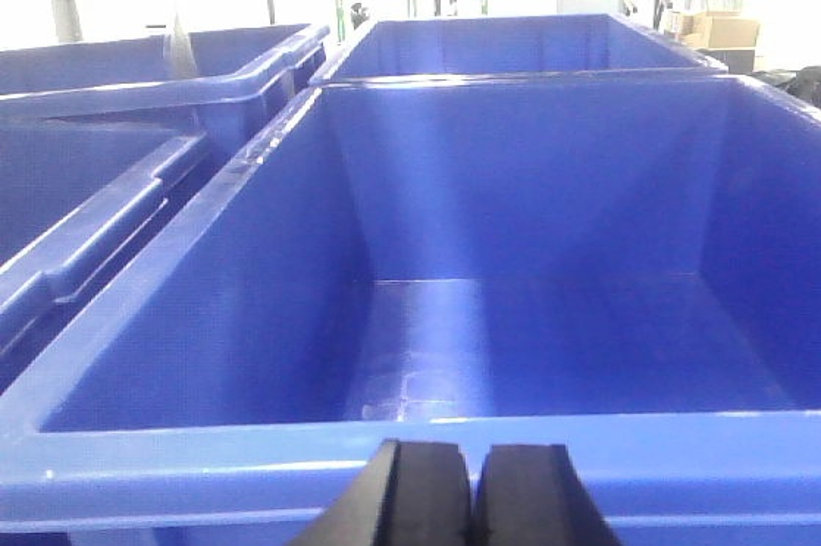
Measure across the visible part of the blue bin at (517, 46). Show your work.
Real span ≈ 34.2 cm
Edges: (337, 52), (678, 42)
Span in pixels = √((678 - 337)² + (52 - 42)²) = 341 px
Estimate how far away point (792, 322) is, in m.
0.46
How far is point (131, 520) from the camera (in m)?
0.17
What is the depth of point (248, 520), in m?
0.17
